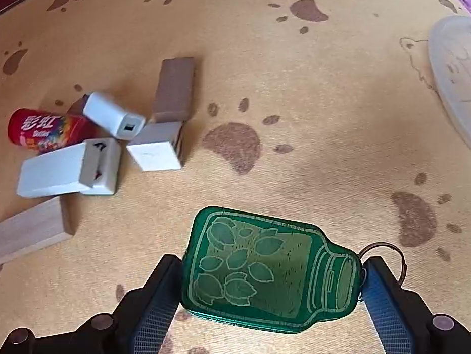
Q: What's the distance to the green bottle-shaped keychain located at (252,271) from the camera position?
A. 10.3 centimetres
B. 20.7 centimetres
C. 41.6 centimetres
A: A
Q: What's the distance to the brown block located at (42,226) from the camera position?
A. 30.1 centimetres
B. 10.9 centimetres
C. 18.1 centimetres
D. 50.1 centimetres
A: C
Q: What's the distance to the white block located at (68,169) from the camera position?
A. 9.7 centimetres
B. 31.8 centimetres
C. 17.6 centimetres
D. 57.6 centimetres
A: C
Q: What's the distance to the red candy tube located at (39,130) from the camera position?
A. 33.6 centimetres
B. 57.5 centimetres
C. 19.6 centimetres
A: C
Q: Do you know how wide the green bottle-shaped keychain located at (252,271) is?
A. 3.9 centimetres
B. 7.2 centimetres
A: A
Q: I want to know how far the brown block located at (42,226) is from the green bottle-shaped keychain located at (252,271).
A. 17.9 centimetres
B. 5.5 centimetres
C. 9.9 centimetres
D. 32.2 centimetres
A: A
